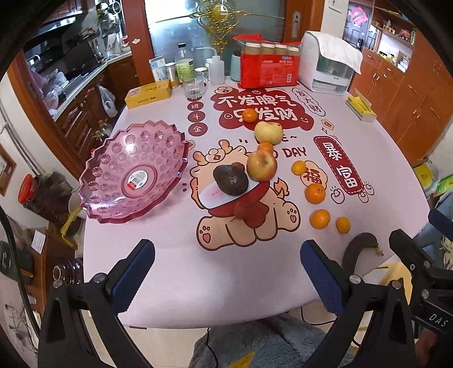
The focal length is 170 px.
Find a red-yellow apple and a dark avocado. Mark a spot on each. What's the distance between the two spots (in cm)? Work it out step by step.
Red-yellow apple: pixel (262, 162), depth: about 33.1 cm
Dark avocado: pixel (232, 179), depth: about 31.8 cm
Offset across the image: about 6.8 cm
Depth offset = 33.1 - 31.8 = 1.3 cm
Straight-line distance = sqrt(offset across the image^2 + depth offset^2) = sqrt(6.8^2 + 1.3^2) = 6.9 cm
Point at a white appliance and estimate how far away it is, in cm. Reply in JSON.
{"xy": [323, 74], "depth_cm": 52.2}
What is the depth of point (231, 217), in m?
0.329
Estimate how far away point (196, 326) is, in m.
0.227
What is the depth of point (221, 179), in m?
0.324
